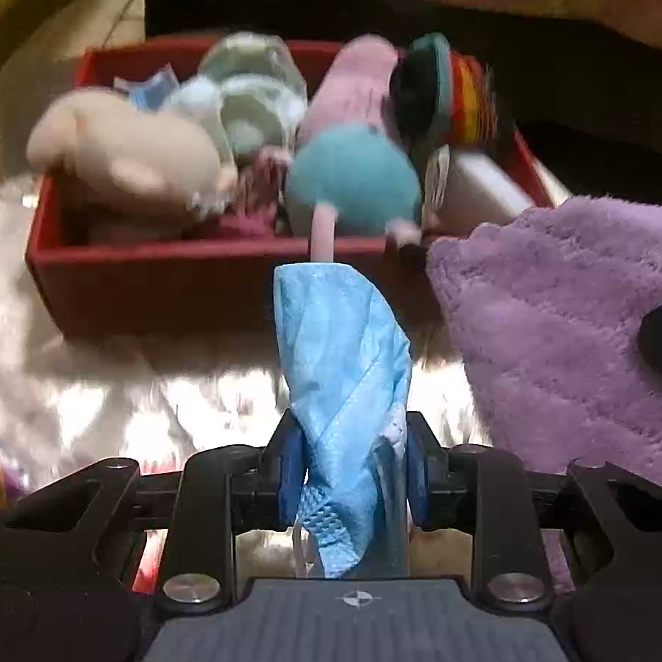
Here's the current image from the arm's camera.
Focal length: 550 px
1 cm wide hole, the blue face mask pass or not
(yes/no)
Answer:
No
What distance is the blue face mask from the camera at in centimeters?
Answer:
15.4 cm
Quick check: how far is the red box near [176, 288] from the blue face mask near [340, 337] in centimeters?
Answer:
13.4 cm
